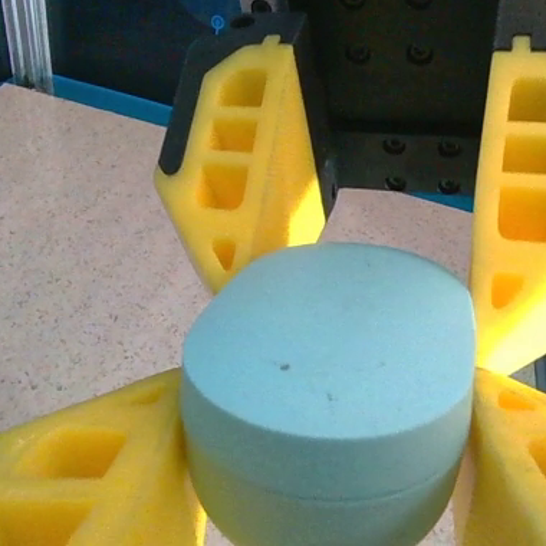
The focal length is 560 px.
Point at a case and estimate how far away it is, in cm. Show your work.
Position in the image: (329, 388)
Edges: (181, 393), (473, 393)
Span in pixels = 473 - 181 = 292 px
Physical span: about 3.5 cm
Depth = focal length * physical span / span in pixels = 560 * 3.5 / 292 = 6.7 cm
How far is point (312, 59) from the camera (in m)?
0.140
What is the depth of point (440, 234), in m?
0.636
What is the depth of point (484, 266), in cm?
9.3
